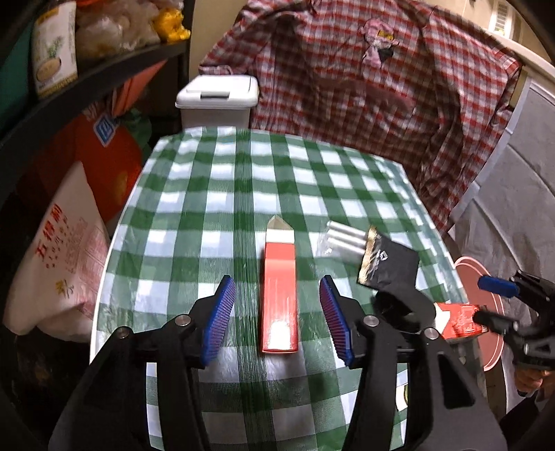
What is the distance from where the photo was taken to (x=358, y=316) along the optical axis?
83mm

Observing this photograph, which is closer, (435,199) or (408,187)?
(408,187)

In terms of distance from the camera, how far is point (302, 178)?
295 mm

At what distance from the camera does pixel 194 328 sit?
73 millimetres

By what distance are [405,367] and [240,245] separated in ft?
0.716

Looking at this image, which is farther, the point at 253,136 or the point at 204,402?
the point at 253,136

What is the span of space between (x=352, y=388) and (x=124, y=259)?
9.67 inches

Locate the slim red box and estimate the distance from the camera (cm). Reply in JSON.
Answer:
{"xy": [279, 295], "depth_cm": 15.3}

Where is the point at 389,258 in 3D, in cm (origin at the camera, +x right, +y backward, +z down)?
(12.7, -21.8, 3.8)

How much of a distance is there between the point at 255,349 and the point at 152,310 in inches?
3.73

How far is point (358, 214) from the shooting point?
0.274 meters

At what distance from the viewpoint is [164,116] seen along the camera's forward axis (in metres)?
0.572

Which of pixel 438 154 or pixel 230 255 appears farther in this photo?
pixel 438 154

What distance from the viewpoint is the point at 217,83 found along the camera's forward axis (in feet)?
1.453

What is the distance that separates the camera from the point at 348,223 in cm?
25.9

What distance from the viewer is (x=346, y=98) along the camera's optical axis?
20.78 inches

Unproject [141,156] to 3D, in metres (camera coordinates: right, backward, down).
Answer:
(-0.363, -0.463, -0.183)

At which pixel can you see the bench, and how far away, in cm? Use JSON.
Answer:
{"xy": [208, 194], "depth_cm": 24.4}

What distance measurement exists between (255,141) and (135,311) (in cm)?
29.3
